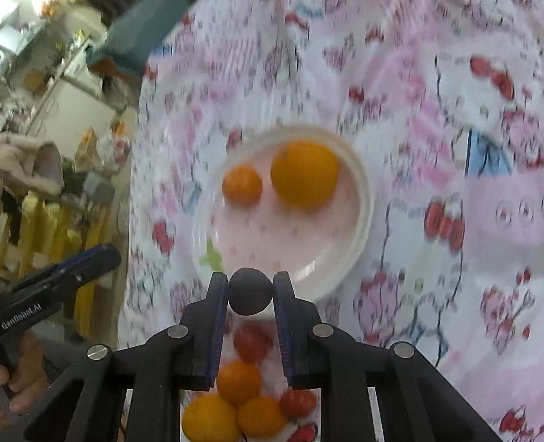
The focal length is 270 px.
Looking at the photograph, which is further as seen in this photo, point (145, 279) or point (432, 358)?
point (145, 279)

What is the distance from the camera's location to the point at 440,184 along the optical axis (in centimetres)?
18.0

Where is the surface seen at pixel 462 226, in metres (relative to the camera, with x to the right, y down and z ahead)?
(0.142, 0.005, 0.162)

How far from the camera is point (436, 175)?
7.27 inches

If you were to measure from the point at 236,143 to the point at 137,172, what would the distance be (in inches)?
9.71

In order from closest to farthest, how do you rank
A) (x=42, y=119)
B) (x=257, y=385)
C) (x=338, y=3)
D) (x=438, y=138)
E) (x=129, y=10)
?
1. (x=438, y=138)
2. (x=257, y=385)
3. (x=338, y=3)
4. (x=129, y=10)
5. (x=42, y=119)

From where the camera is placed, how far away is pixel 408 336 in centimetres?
16.1

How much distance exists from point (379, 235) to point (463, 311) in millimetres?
93

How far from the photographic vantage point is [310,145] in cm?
22.7

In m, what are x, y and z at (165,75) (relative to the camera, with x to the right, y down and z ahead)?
(-0.198, -0.276, 0.426)

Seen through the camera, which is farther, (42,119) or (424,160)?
(42,119)

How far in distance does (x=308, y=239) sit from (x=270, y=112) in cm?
17.2

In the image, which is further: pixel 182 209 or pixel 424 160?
pixel 182 209

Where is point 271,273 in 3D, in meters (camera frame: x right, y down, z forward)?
(0.000, 0.051, 0.257)

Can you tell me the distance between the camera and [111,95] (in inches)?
26.96

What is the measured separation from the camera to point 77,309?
1.187 meters

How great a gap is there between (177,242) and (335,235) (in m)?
0.197

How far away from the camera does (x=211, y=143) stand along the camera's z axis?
1.174 ft

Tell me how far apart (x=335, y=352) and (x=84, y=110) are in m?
2.793

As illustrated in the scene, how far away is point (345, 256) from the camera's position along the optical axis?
20.6 centimetres

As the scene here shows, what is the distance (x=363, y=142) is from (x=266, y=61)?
219mm

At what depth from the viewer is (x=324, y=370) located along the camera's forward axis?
0.068 meters

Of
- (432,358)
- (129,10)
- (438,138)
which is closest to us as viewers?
(432,358)
